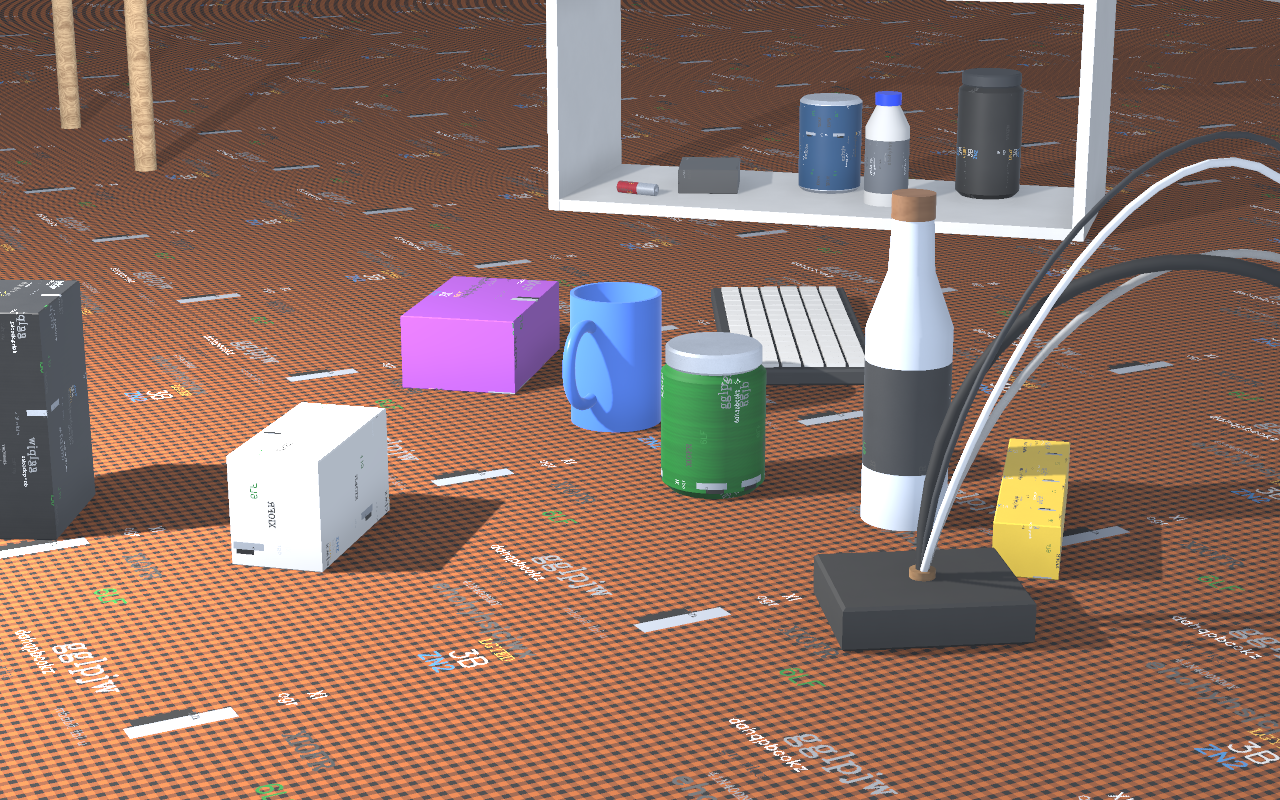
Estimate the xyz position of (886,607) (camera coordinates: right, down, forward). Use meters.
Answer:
(0.147, 0.124, 1.313)

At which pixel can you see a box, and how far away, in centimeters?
(1032, 507), 145.8 centimeters

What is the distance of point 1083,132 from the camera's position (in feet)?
7.842

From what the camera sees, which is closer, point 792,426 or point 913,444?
point 913,444

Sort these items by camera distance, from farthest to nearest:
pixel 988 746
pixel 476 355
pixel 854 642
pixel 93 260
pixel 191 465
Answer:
pixel 93 260 > pixel 476 355 > pixel 191 465 > pixel 854 642 > pixel 988 746

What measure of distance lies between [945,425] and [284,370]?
0.761 m

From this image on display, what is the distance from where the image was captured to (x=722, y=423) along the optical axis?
156.7 centimetres

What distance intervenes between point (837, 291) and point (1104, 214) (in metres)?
0.559

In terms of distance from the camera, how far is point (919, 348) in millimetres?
1486

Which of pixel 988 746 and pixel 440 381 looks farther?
pixel 440 381

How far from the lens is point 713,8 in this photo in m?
4.632

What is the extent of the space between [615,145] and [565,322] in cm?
74.5

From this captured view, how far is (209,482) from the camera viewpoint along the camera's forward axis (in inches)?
64.05

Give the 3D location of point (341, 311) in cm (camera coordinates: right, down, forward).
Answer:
(-28.7, -8.5, 212.4)

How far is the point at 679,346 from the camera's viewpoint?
5.188 ft

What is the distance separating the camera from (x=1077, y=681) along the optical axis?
1276mm

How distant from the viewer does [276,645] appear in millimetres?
1330

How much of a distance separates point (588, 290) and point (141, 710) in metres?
0.643
